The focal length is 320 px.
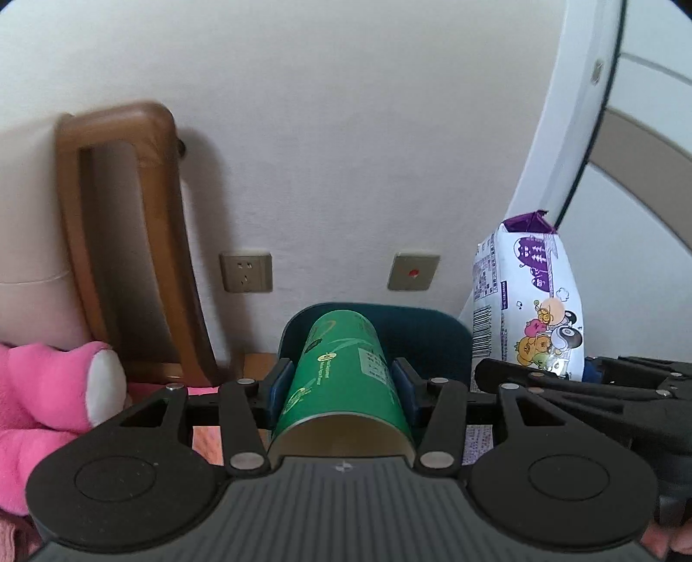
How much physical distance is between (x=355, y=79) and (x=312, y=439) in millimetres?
350

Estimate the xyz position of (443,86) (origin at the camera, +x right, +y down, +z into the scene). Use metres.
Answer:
(0.117, -0.242, 0.316)

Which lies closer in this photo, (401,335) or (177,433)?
(177,433)

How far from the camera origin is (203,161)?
13.19 inches

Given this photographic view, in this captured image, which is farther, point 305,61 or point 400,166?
point 400,166

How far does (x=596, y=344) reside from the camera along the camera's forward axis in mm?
354

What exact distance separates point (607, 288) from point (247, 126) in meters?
0.51

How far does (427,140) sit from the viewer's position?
1.209ft

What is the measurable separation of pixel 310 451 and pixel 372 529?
37mm

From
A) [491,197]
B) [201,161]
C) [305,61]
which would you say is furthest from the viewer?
[491,197]

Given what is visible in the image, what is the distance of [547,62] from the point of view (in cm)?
29.0

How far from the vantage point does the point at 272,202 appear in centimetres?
40.0

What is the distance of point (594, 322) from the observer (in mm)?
362

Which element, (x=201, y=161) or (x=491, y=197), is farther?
(x=491, y=197)

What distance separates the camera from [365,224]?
0.45 metres

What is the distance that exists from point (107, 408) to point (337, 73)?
19.98 inches

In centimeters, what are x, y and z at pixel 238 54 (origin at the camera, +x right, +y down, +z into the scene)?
(-11.1, -24.3, 25.5)

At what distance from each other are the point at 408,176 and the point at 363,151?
0.235 feet

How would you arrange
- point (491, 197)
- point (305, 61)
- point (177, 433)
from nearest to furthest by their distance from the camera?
point (177, 433) < point (305, 61) < point (491, 197)

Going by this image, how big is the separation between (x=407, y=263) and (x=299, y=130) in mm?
282

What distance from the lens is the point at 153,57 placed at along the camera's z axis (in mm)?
228

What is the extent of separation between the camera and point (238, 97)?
0.29m

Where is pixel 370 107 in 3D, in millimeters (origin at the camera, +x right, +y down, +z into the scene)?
(28, -209, 328)
